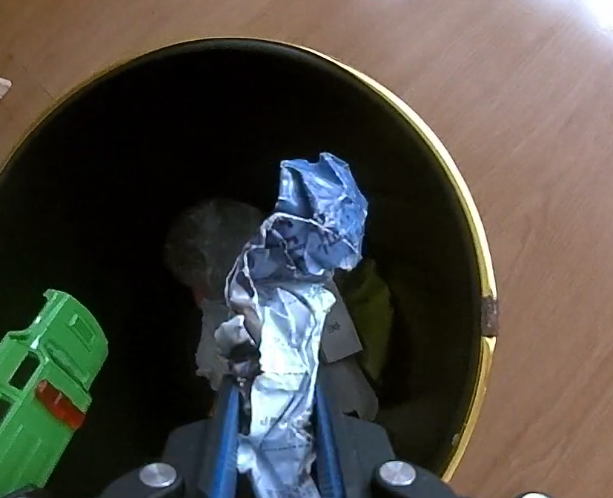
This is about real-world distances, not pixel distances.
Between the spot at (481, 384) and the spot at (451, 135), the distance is 364 mm.
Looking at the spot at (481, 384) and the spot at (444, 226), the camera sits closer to the spot at (481, 384).
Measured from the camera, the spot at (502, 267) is 420 mm away.
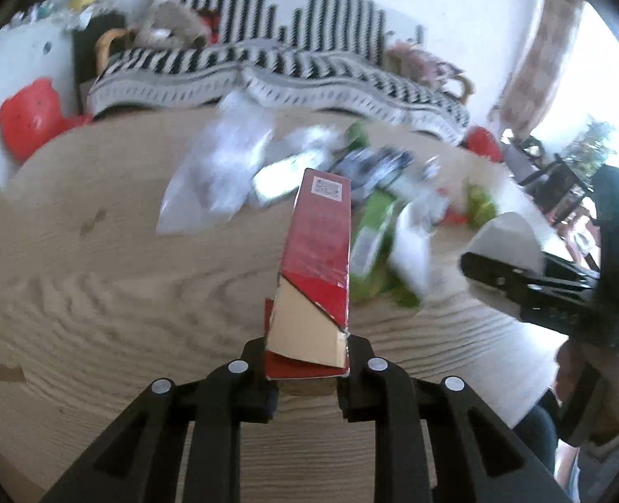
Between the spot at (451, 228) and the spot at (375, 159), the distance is 137 mm.
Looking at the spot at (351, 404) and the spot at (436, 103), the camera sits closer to the spot at (351, 404).
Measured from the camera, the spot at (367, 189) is 260 mm away.
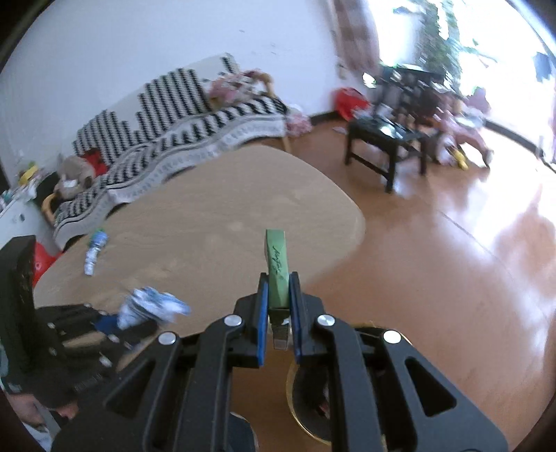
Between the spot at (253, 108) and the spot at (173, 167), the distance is 527 mm.
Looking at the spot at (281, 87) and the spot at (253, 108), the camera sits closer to the spot at (253, 108).
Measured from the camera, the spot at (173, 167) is 976 mm away.
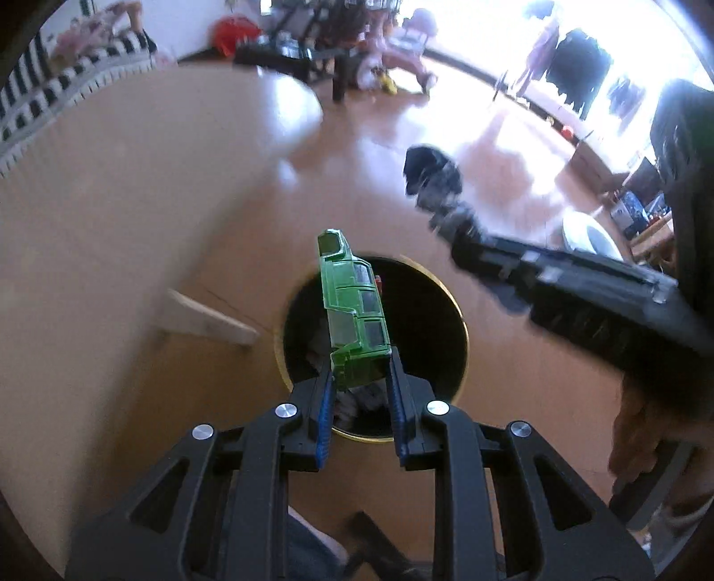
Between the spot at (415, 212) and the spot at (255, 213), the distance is 480 mm.
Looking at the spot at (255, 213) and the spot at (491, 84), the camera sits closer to the spot at (255, 213).
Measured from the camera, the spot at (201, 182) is 142 mm away.
